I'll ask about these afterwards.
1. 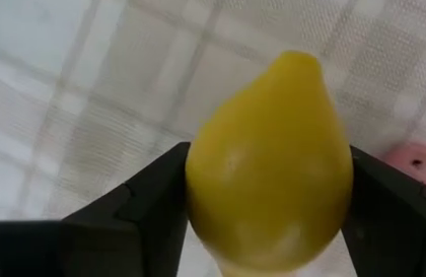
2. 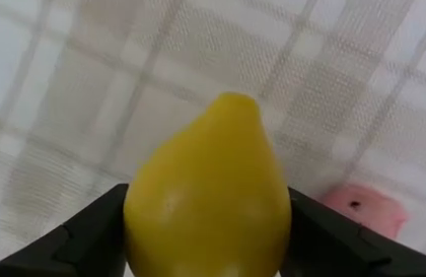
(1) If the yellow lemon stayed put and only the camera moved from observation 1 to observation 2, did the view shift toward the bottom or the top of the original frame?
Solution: the top
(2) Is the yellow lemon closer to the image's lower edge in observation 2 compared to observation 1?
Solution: yes
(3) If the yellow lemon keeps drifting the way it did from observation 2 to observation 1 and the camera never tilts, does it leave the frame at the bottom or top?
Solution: top
